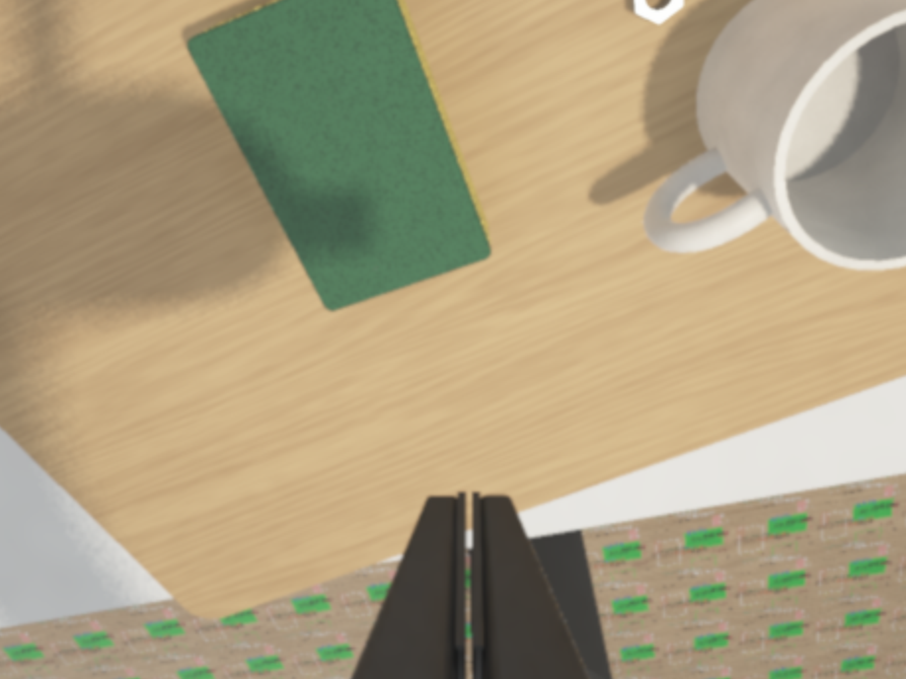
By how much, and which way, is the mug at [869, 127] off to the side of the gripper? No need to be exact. right: 16 cm
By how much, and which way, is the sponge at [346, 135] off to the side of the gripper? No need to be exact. left: 4 cm
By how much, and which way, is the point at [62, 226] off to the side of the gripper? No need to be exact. left: 17 cm
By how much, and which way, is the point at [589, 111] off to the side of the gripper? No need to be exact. right: 5 cm
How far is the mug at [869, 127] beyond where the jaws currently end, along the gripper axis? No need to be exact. 19 cm
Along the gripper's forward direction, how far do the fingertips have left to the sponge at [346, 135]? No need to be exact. 17 cm
